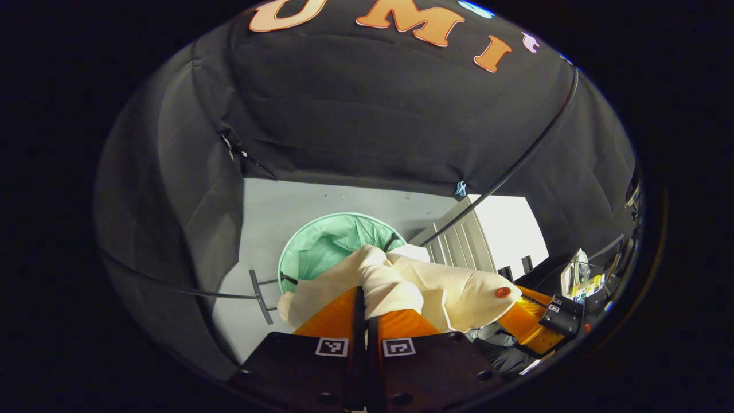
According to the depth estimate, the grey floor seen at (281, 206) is 105 cm from the camera.
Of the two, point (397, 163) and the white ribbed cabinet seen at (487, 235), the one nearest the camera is the white ribbed cabinet seen at (487, 235).
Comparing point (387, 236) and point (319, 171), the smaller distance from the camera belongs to point (387, 236).
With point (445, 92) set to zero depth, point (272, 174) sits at 45 cm.
